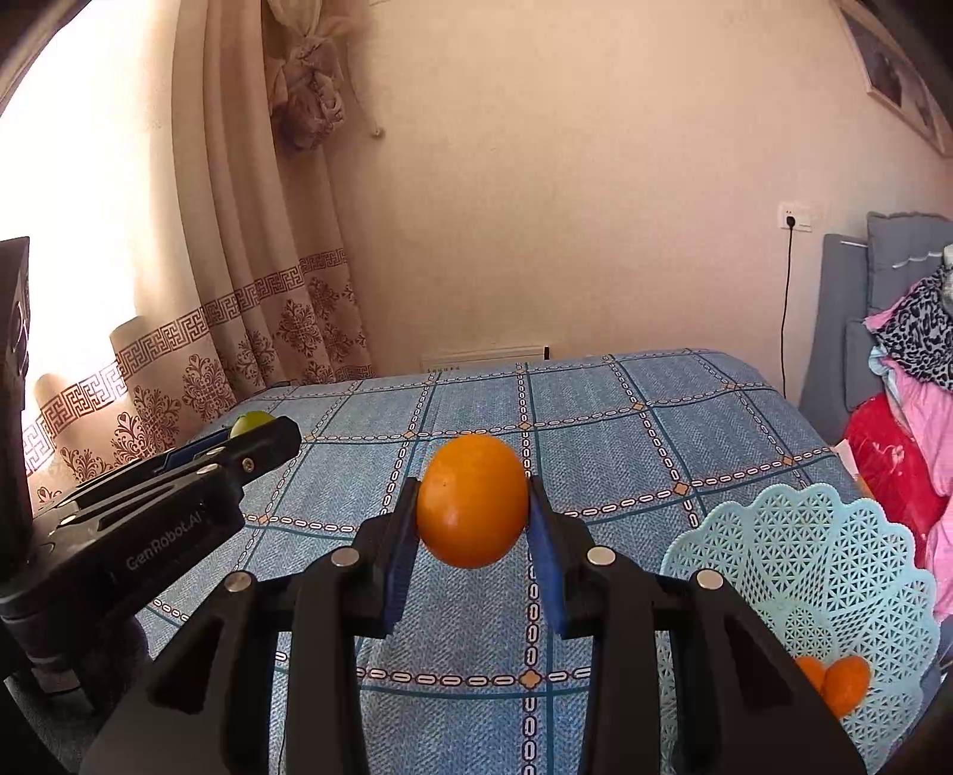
If a sideways scanning beam hits the green fruit at pixel (256, 418) after the orange at pixel (475, 493), is it travelling toward the left or right? left
Assuming the lens faces north, is the green fruit at pixel (256, 418) east or west of the orange at pixel (475, 493)? west
Relative to the green fruit at pixel (256, 418), does the orange at pixel (475, 493) belong to the background or the foreground of the shot? the foreground
